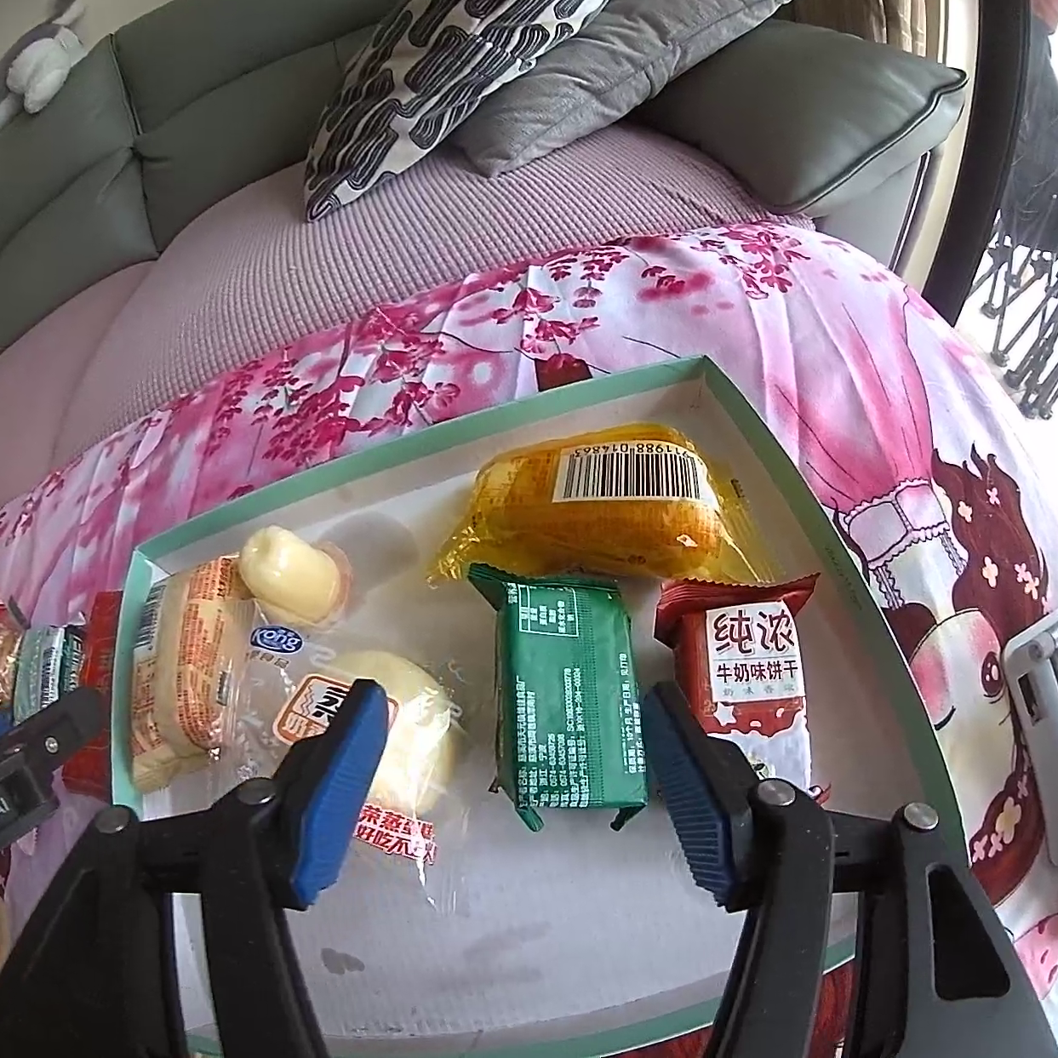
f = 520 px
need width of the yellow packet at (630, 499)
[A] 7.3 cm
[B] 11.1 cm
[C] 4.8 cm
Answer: [C]
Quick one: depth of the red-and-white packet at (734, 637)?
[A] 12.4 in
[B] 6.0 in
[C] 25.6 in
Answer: [B]
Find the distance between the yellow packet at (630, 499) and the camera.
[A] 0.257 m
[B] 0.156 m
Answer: [B]
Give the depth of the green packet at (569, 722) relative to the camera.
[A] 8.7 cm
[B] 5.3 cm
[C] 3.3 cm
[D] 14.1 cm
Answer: [D]
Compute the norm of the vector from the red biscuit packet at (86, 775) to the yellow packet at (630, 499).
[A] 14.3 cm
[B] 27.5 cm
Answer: [B]
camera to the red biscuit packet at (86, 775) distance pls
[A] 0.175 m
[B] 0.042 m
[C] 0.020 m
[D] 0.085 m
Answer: [A]
